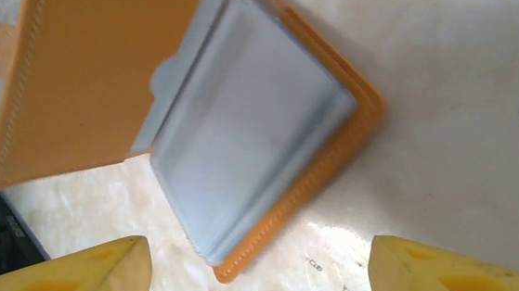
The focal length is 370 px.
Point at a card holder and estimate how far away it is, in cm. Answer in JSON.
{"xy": [156, 49], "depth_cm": 14.1}
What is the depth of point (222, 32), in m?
0.146
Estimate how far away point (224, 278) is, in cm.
15.4
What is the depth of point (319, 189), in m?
0.132
